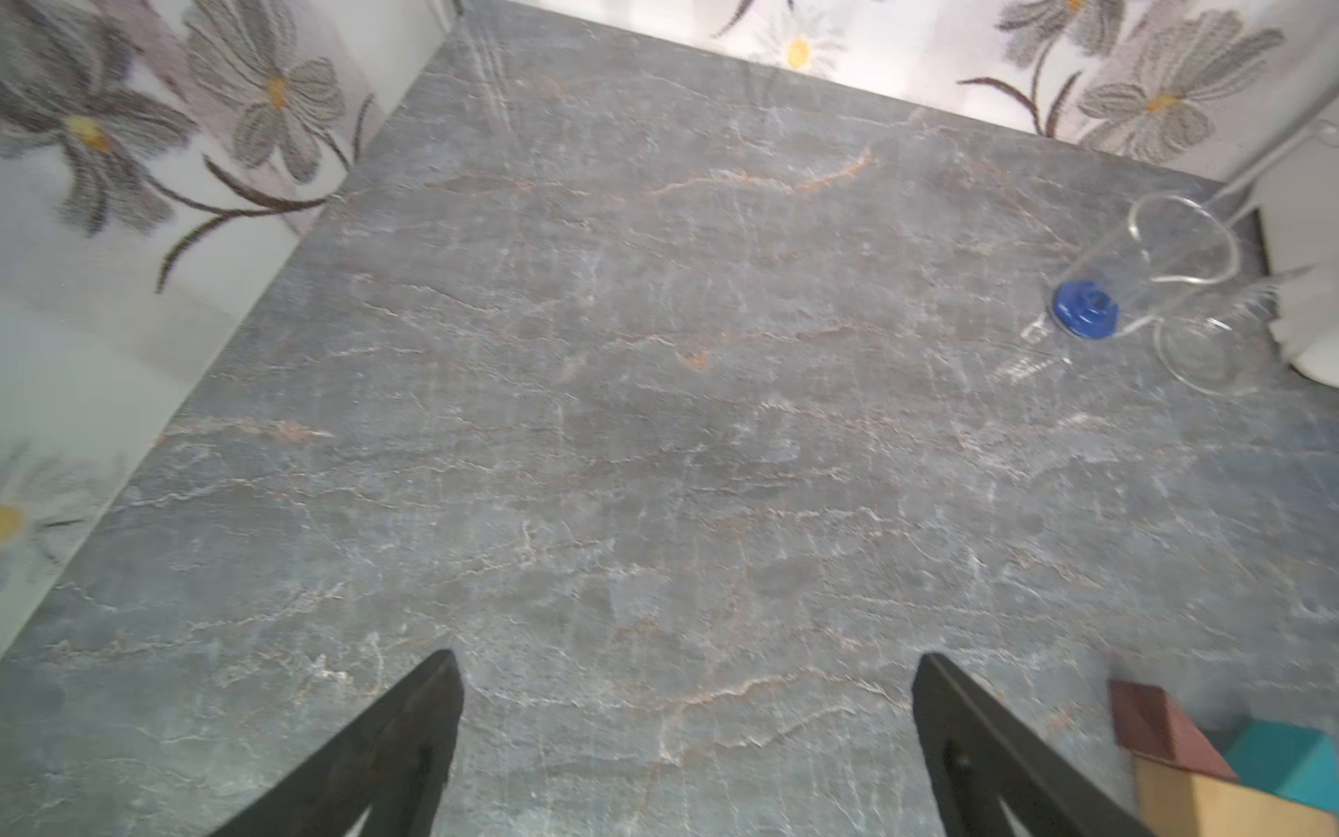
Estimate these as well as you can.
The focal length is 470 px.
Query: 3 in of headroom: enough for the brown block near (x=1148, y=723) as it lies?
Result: Yes
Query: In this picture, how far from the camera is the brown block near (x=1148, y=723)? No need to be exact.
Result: 9 in
